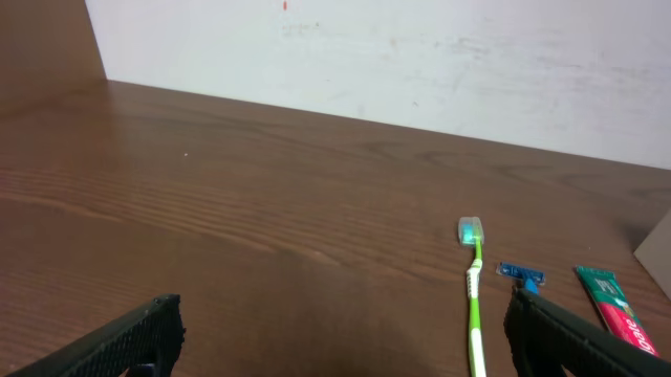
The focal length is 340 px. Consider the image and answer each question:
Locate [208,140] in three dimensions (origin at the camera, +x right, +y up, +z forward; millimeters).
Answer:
(-191, 72, 499)

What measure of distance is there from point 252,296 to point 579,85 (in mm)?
565

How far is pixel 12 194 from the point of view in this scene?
36.2 centimetres

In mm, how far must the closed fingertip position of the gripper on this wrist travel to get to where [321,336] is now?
181

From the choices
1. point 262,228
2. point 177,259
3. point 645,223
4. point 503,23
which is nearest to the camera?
point 177,259

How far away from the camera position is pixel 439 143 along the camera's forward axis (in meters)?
0.562

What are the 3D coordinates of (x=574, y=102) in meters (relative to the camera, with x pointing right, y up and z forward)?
(0.375, 0.139, 0.537)

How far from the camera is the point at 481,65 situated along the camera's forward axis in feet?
1.742

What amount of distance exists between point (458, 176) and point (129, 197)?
41.5 cm

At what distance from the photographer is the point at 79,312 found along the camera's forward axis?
25.5cm

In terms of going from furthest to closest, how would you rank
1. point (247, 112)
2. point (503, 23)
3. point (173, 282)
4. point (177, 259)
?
point (247, 112)
point (503, 23)
point (177, 259)
point (173, 282)

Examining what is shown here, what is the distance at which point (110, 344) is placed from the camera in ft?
0.216

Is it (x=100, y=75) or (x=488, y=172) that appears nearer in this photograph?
(x=488, y=172)

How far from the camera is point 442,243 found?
1.180 feet

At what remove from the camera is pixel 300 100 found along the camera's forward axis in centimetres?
61.6

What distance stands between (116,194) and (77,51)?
1.310 feet

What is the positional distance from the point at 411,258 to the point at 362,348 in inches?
4.42

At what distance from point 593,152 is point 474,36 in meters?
0.294

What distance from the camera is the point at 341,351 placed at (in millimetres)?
250

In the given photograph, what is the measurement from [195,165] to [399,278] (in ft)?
0.966

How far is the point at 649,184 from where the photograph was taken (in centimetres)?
51.4

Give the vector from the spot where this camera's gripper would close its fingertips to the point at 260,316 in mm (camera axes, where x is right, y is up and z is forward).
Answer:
(-60, -67, 172)

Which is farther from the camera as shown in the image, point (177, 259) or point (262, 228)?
point (262, 228)

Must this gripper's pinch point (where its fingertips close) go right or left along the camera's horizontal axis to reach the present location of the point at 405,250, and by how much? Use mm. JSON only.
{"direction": "right", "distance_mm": 69}

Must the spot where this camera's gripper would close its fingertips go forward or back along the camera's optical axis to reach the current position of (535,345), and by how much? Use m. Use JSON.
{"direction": "back", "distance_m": 0.021}

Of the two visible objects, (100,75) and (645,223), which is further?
(100,75)

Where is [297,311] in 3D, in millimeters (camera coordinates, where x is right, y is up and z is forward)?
(-33, -99, 275)
